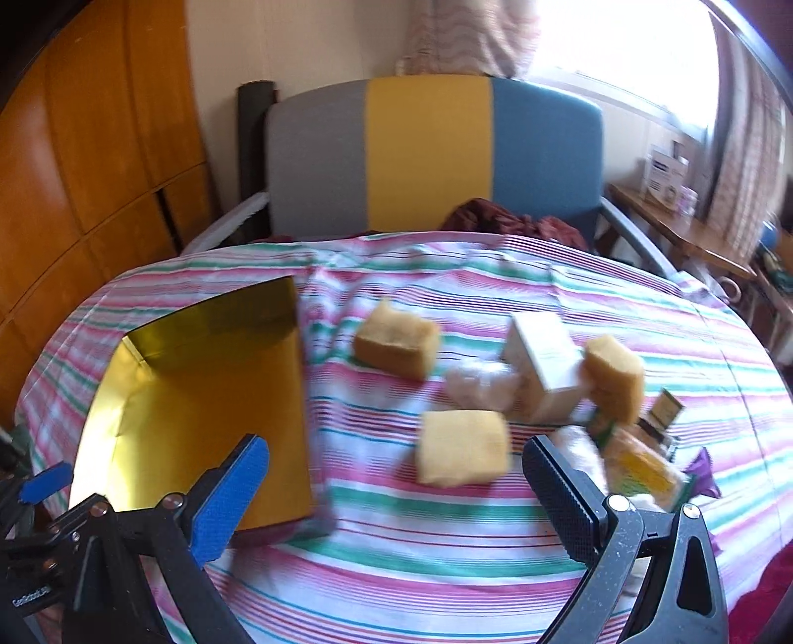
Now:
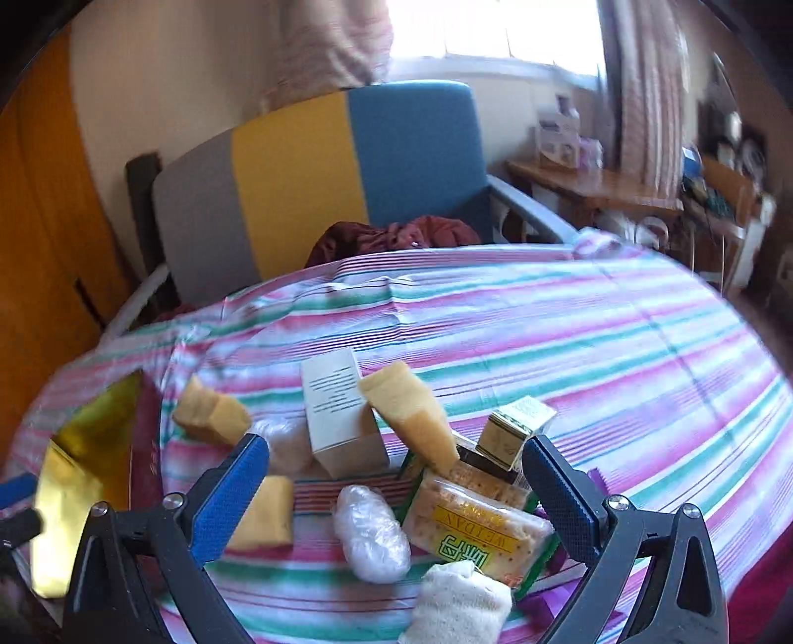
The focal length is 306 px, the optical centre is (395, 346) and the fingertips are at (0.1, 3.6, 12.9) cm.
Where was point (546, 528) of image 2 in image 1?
[684, 477]
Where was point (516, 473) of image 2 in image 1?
[663, 437]
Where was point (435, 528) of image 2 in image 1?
[619, 470]
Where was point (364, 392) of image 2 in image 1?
[590, 349]
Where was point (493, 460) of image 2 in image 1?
[654, 424]
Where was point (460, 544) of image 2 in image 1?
[635, 483]
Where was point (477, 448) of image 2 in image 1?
[646, 413]
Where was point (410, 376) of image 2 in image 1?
[622, 346]
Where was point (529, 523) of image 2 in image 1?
[676, 472]
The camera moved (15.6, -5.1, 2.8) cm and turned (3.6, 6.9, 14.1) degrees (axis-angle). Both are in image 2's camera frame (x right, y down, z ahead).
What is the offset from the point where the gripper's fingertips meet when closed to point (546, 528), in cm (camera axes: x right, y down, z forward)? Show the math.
Same point in image 1: (684, 477)
Lens distortion: too large to triangulate
Depth ~ 14.8 cm
Right of the camera ~ 9.4 cm
Down from the camera ~ 11.3 cm
From the fingertips = (right, down, depth) - fingertips = (9.4, 11.3, 14.8) - (0.1, 3.6, 12.9) = (9.3, 7.7, 1.9) cm
Would closing now pinch that exact spot? no
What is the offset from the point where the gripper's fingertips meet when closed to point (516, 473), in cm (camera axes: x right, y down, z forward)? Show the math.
Same point in image 1: (663, 437)
Lens distortion: too large to triangulate
Depth ~ 18.8 cm
Right of the camera ~ 8.4 cm
Down from the camera ~ 8.8 cm
From the fingertips = (right, down, depth) - fingertips = (8.4, 8.8, 18.8) - (0.1, 3.6, 12.9) = (8.3, 5.2, 5.9) cm
Would closing now pinch that exact spot? no
